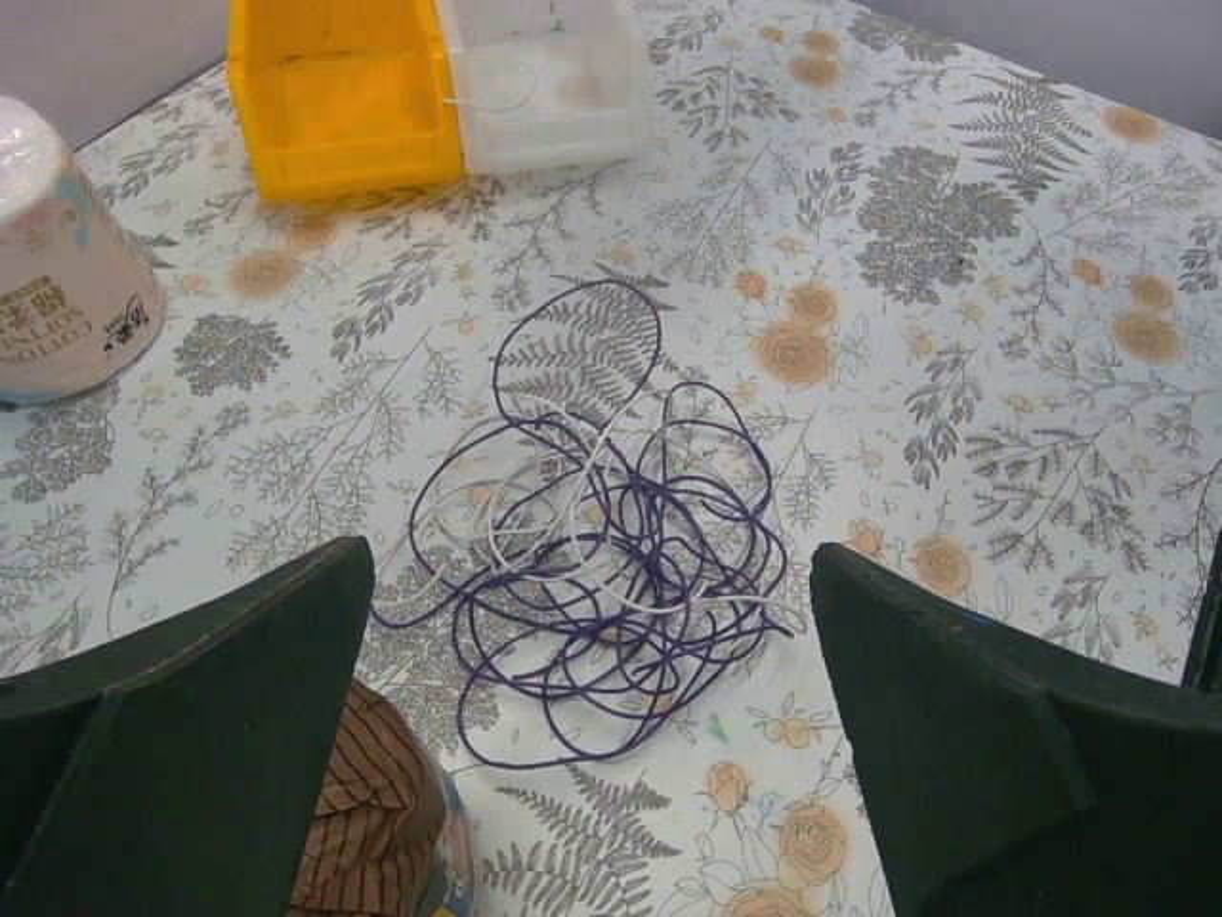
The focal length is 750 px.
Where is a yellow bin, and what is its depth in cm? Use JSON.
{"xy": [340, 85], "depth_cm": 53.0}
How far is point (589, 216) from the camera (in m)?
0.478
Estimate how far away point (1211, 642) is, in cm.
35.3
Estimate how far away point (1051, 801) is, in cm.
7.1
